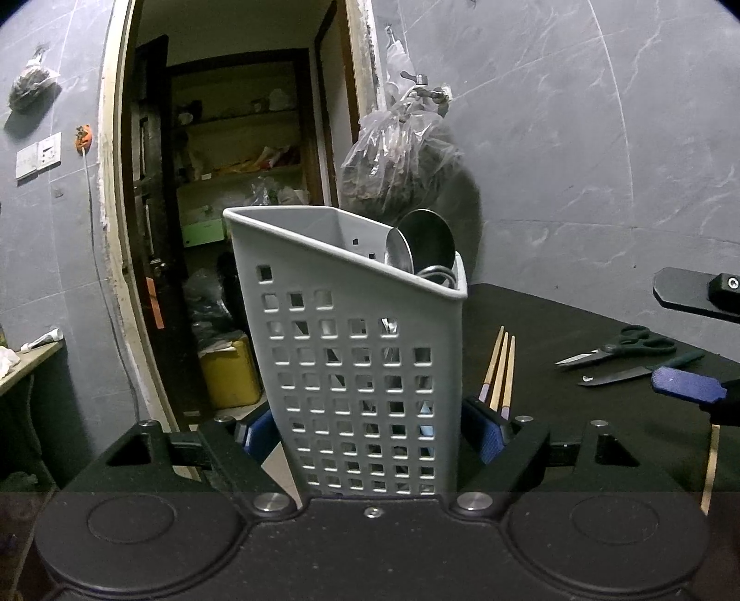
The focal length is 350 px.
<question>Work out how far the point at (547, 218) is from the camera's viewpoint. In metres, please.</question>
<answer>0.539 metres</answer>
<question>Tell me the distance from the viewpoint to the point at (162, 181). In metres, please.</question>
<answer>1.268 metres</answer>
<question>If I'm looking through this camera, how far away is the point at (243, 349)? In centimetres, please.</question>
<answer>165.7 centimetres</answer>
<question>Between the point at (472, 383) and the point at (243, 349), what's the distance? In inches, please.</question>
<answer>60.4 inches</answer>
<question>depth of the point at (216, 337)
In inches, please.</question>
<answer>65.1 inches</answer>
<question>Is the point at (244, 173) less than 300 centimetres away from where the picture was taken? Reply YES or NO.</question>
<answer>YES</answer>
